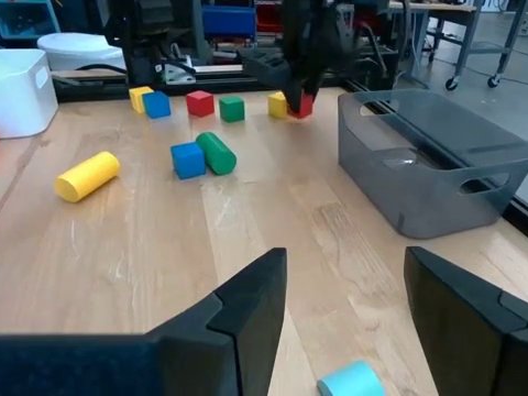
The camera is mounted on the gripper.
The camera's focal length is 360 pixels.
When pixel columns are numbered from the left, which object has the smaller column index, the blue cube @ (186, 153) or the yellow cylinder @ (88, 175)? The yellow cylinder.
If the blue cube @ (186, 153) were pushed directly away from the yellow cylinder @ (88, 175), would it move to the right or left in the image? Right.
